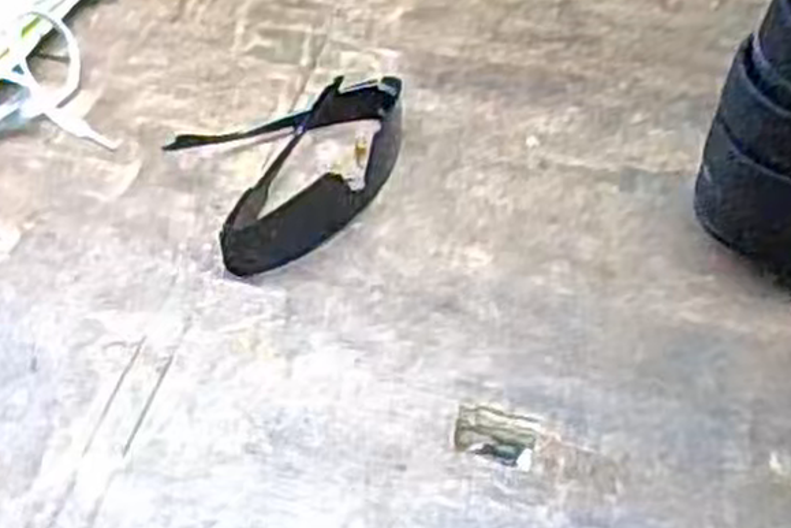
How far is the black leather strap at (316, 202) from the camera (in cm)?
53.0
